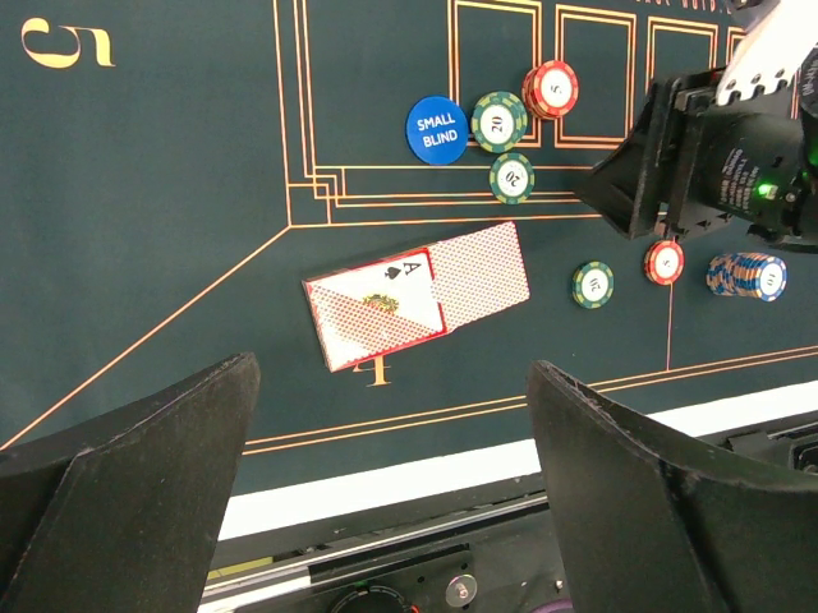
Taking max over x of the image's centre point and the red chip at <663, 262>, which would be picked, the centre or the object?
the object
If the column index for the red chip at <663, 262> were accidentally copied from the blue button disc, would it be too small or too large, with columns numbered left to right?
too small
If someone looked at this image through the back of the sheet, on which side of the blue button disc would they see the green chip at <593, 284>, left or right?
left
